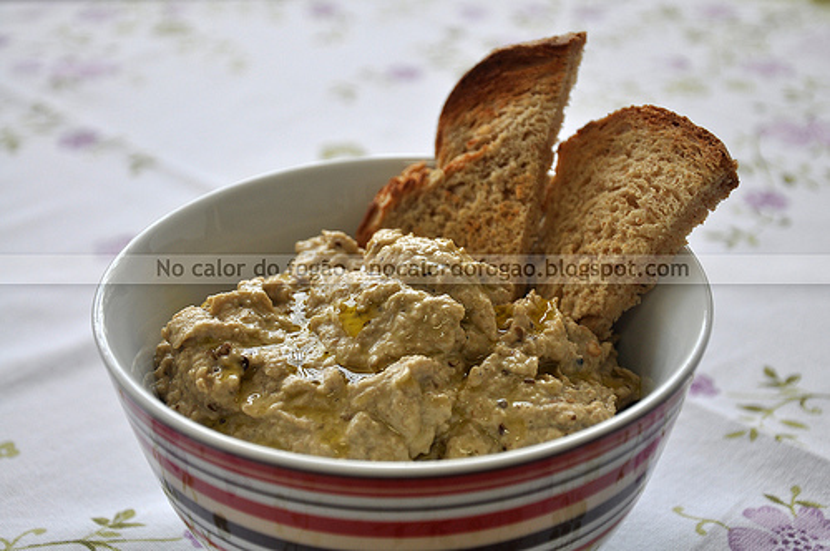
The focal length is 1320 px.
Question: In this picture, how far from the camera is the toasted bread slice at (628, 203)? (in inches) Number only.
Answer: 12.0

Question: How far away from the viewer does the baba ganoush paste at (387, 355) sit? (in inches) Number only.
Answer: 10.5

Question: the depth at the spot at pixel (513, 422)? (in inches) Number only.
Answer: 10.1

Question: Quick one: depth of the spot at pixel (585, 367)? (in inches) Number only.
Answer: 11.1

